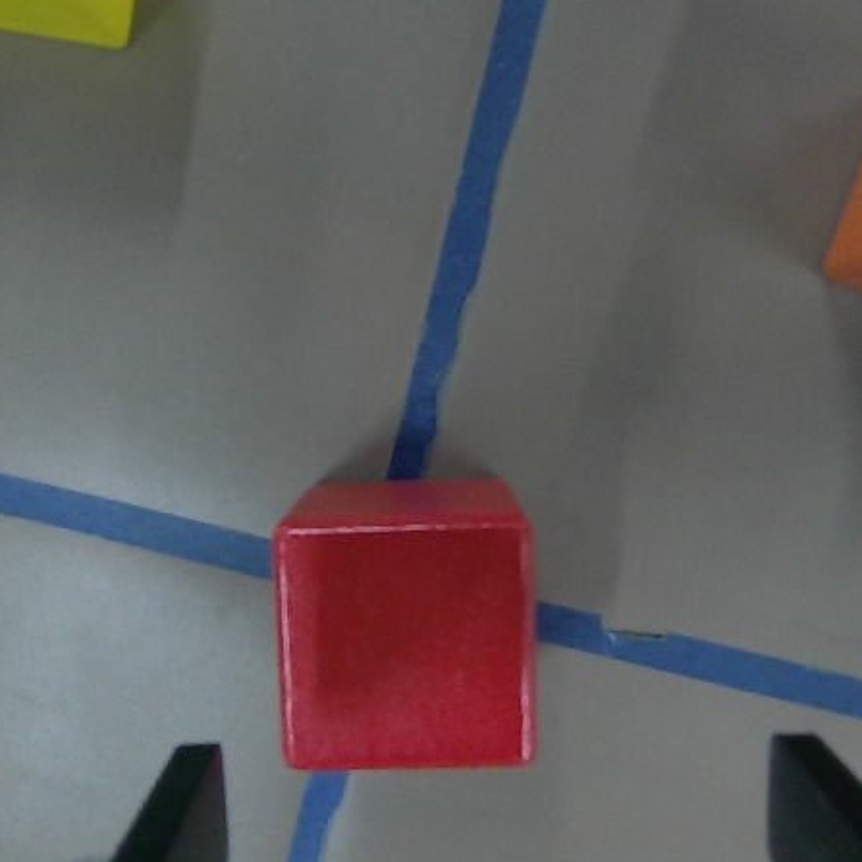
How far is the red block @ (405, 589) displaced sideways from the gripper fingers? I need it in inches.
0.6 inches left

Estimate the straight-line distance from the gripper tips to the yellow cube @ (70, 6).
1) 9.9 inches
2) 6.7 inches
2) 6.7 inches

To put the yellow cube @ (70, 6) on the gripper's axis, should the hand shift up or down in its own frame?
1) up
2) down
1) up

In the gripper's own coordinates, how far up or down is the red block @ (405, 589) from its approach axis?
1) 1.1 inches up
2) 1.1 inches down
1) 1.1 inches up

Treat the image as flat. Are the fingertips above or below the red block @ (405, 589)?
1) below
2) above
1) below

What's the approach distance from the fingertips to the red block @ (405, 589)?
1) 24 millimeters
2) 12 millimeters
2) 12 millimeters

